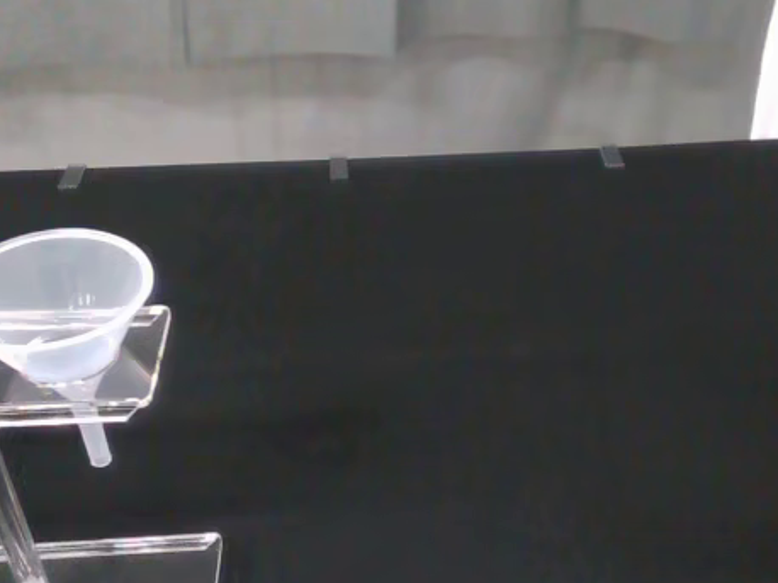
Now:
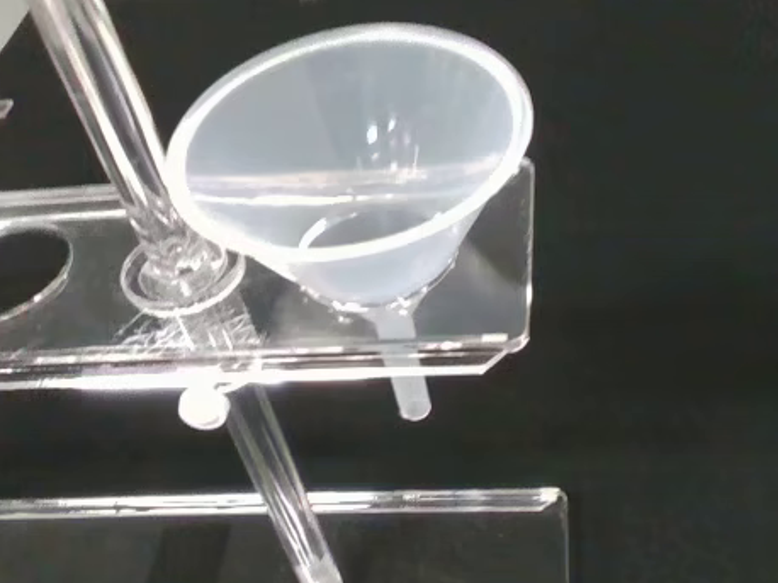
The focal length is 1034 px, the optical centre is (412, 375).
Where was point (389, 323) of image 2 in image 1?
[75, 394]
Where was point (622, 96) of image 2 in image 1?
[297, 274]
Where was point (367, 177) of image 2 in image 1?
[65, 314]
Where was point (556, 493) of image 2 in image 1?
[215, 536]
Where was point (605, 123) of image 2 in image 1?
[283, 292]
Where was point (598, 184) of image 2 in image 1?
[273, 334]
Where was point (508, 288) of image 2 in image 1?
[145, 375]
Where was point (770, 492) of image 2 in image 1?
[357, 532]
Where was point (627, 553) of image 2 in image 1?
[259, 574]
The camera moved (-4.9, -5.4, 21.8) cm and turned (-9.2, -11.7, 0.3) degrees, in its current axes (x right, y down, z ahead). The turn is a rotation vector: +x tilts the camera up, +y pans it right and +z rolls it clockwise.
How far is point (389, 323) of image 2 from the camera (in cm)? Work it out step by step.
Same point in image 1: (75, 394)
Lens distortion: small
Corrected for the turn = (75, 394) rotated by (9.2, 11.7, -0.3) degrees = (295, 230)
Shift in x = 295 − 389 = -94 px
Pixels from centre = 295 − 412 = -117 px
Depth = (focal length × move right − pixels from centre × move ahead) ÷ shift = (1034 × (-4.9) − (-117) × 21.8) ÷ (-94) = (-5066.6 − (-2550.6)) ÷ (-94) = -2516 ÷ (-94) = 26.8 cm
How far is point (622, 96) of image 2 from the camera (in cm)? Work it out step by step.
Same point in image 1: (297, 274)
Lens distortion: small
Corrected for the turn = (297, 274) rotated by (9.2, 11.7, -0.3) degrees = (508, 102)
Shift in x = 508 − 622 = -114 px
Pixels from centre = 508 − 412 = 96 px
Depth = (focal length × move right − pixels from centre × move ahead) ÷ shift = (1034 × (-4.9) − 96 × 21.8) ÷ (-114) = (-5066.6 − 2092.8) ÷ (-114) = -7159.4 ÷ (-114) = 62.8 cm
